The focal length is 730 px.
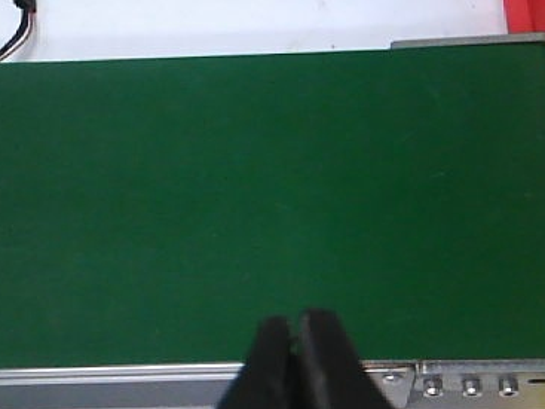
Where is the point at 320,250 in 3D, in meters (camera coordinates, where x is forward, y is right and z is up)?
(0.303, 0.020, -0.019)

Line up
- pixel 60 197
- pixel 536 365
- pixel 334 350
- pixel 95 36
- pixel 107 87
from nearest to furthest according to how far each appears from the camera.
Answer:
pixel 334 350
pixel 536 365
pixel 60 197
pixel 107 87
pixel 95 36

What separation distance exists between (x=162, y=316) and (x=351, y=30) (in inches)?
8.87

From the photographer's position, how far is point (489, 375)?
27.9 cm

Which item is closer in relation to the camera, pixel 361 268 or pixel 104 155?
pixel 361 268

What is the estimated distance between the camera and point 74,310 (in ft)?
0.986

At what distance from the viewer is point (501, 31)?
16.89 inches

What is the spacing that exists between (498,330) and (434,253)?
3.9cm

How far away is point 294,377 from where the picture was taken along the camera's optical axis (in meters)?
0.094

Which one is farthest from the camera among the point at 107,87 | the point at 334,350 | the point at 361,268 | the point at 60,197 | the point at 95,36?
the point at 95,36

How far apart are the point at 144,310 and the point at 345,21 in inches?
9.11

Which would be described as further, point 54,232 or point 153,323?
point 54,232

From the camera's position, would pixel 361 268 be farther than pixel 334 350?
Yes

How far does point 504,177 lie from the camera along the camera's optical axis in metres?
0.311

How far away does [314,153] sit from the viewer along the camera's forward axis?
12.74 inches

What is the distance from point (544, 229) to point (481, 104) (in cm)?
6.4

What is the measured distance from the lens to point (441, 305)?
11.38 inches

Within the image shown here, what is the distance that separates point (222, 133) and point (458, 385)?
0.147m

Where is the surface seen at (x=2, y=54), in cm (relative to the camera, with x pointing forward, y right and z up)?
(44.4, -16.2, 9.0)

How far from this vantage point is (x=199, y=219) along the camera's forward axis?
0.314 m

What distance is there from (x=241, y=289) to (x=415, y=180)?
0.288 feet

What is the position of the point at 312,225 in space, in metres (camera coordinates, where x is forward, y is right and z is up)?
(0.309, 0.017, -0.009)

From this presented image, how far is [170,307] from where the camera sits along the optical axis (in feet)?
0.978
